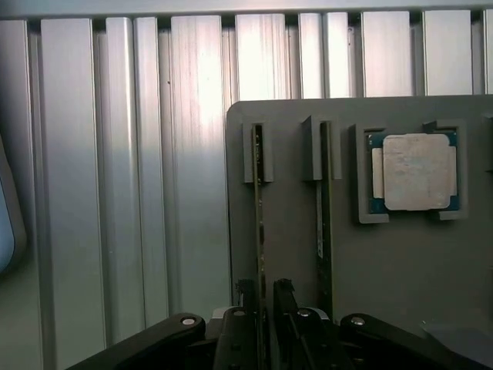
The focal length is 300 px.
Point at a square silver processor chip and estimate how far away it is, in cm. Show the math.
Pixel: (420, 165)
Endpoints: (419, 133), (419, 210)
Size in the image = 210 - 133 = 77 px
Actual size ≈ 4.3 cm
Distance = focal length × actual size / size in the image = 300 × 4.3 / 77 = 16.8 cm
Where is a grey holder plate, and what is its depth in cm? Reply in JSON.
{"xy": [411, 269], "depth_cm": 18.4}
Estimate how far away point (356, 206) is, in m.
0.18
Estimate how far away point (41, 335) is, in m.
0.19
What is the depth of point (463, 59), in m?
0.19
